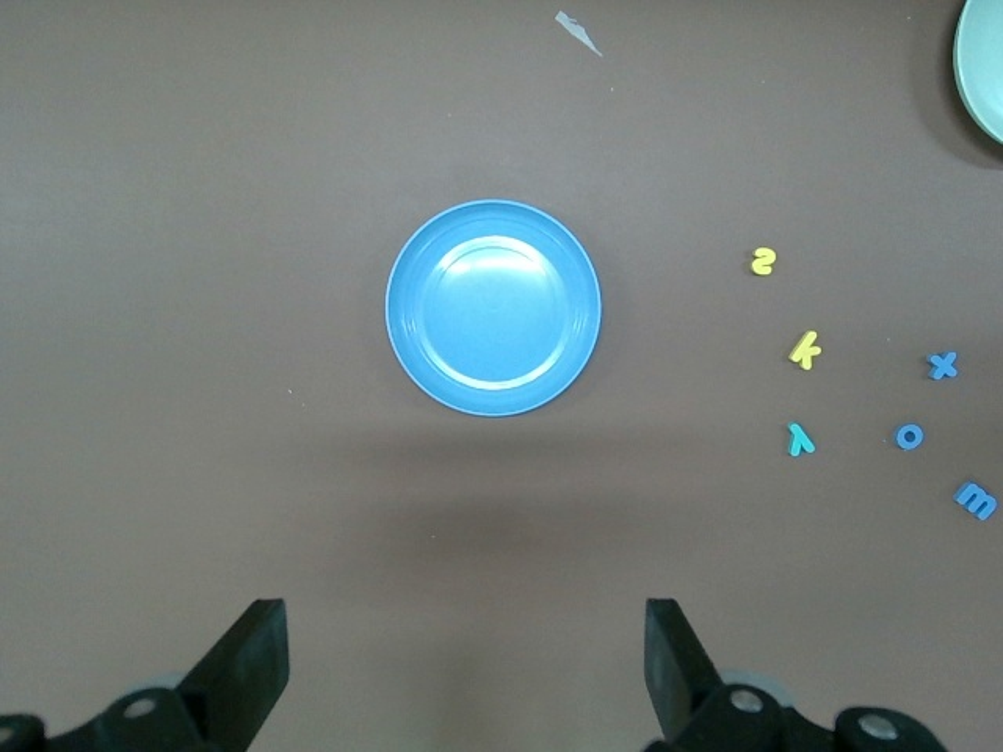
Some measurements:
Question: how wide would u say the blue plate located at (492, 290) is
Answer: approx. 7.7 inches

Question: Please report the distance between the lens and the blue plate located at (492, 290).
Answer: approx. 22.4 inches

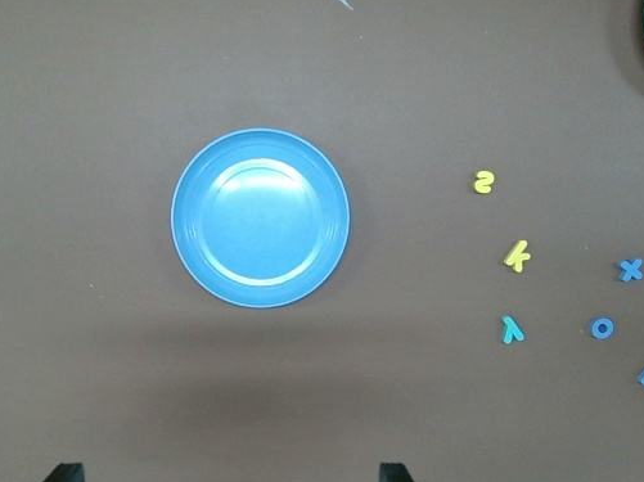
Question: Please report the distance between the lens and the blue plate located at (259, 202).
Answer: approx. 22.2 inches

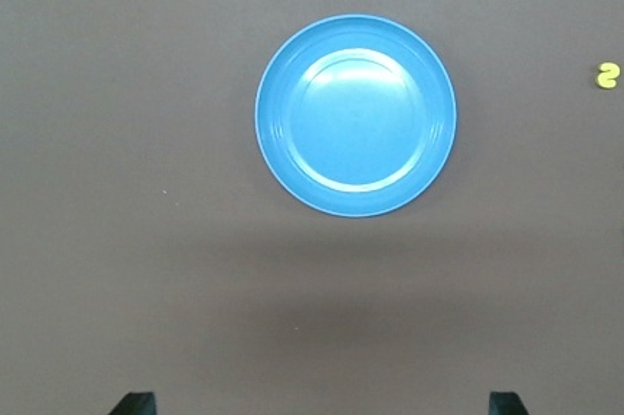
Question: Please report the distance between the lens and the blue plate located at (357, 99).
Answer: approx. 22.2 inches

